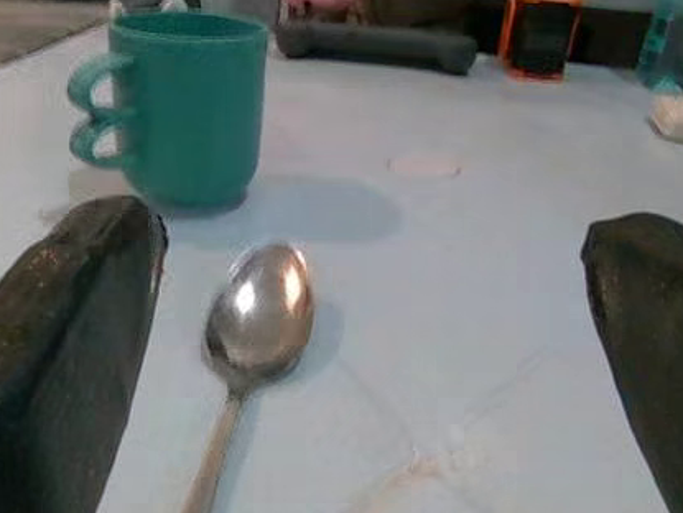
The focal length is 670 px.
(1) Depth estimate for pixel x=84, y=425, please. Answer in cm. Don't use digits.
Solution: seven centimetres
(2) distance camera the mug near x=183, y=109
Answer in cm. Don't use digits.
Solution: thirty centimetres
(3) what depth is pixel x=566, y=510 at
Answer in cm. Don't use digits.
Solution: twenty centimetres
